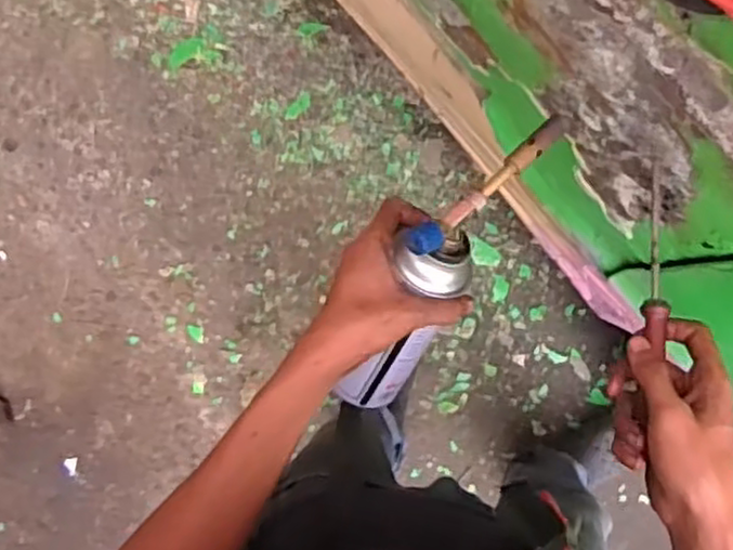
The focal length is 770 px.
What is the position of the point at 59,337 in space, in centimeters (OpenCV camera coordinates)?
(-56.3, 11.4, 140.7)

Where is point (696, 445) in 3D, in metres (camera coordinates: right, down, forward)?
(0.198, 0.102, 0.460)

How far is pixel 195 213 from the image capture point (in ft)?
4.58

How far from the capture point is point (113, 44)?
1.39 m

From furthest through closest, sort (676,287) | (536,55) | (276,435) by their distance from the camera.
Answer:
(676,287) → (536,55) → (276,435)

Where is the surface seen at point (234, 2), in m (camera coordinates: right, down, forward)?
(-0.239, -0.492, 1.389)

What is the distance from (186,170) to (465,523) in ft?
3.42

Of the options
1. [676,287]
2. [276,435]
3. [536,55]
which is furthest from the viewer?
[676,287]

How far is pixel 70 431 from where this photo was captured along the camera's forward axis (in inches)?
54.73

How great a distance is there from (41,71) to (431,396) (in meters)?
0.91

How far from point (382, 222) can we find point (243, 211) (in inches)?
34.16

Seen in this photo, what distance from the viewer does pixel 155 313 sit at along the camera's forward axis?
140.1 cm

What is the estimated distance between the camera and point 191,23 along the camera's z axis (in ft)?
4.56

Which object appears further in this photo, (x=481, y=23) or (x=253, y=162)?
(x=253, y=162)

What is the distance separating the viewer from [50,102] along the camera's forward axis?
1373mm

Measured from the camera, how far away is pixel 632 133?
587 millimetres

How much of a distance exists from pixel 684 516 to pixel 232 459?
0.926 ft

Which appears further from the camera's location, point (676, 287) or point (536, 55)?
point (676, 287)

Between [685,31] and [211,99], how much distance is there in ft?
3.44

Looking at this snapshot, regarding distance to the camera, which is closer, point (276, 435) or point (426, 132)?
point (276, 435)

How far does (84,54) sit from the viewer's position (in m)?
1.38

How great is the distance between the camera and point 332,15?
4.551 feet

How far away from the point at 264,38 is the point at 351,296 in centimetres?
97.9
